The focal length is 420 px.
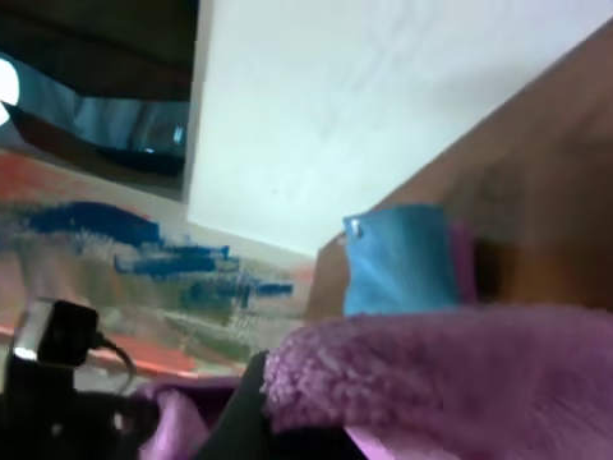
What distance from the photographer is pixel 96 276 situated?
1.090 metres

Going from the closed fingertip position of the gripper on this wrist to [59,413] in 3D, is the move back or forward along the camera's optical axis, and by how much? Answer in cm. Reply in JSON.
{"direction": "forward", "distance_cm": 13.6}

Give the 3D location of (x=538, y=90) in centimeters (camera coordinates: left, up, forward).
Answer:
(-23.6, 14.3, 43.8)

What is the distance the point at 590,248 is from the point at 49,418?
15.33 inches

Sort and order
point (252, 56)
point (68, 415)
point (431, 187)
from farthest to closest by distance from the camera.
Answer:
1. point (431, 187)
2. point (252, 56)
3. point (68, 415)

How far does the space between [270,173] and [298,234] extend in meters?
0.308

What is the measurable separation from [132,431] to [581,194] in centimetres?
37.1

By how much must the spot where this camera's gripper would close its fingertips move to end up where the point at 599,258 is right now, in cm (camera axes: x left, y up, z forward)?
(-22.2, 1.3, 22.5)

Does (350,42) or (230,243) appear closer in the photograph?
(350,42)

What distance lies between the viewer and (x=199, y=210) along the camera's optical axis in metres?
1.118

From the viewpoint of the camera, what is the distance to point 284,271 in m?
1.253

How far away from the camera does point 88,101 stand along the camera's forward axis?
108.1 centimetres

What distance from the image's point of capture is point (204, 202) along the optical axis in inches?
41.73

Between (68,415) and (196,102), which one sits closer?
(68,415)

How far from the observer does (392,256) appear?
417 mm

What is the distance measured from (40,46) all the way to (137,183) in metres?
0.450

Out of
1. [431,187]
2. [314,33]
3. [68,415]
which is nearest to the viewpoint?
[68,415]

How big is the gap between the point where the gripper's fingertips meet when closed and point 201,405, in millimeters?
161

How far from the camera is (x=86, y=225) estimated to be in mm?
1105

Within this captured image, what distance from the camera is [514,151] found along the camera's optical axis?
44.7 cm

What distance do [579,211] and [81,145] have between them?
3.843ft

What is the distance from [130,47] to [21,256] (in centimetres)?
64.6

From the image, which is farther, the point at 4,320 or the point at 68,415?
the point at 4,320

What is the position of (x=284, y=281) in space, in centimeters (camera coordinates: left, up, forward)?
(7.0, -15.5, 124.8)

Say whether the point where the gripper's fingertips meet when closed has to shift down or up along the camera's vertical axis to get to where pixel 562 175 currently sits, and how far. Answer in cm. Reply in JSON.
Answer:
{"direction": "up", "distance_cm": 8.2}

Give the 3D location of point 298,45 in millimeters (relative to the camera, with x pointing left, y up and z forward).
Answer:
(11, 229, 512)

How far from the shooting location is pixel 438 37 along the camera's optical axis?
45.7 cm
